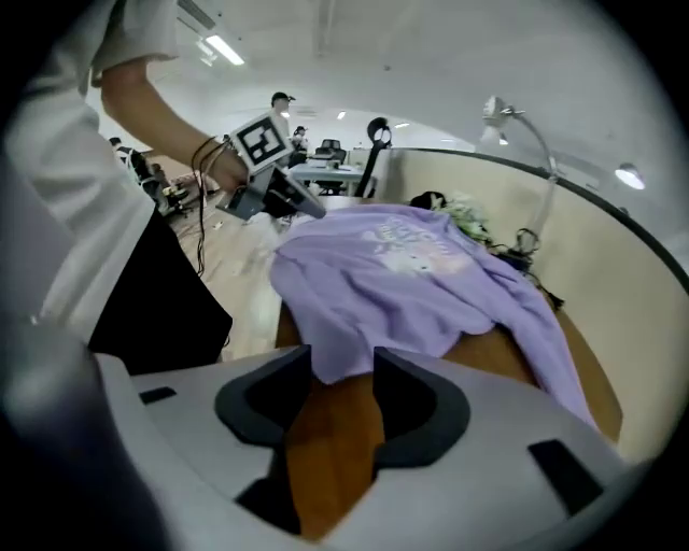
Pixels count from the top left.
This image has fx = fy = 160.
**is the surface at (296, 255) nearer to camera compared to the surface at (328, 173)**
yep

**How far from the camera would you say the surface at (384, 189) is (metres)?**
1.21 m

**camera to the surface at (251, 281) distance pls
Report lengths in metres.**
1.22 m

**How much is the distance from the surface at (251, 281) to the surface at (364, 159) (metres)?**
1.75 m

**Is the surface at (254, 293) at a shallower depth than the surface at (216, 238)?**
yep

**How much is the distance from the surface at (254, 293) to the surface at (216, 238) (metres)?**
1.24 m

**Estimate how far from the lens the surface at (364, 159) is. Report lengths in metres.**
1.67 m

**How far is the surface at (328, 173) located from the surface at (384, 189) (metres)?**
0.50 m

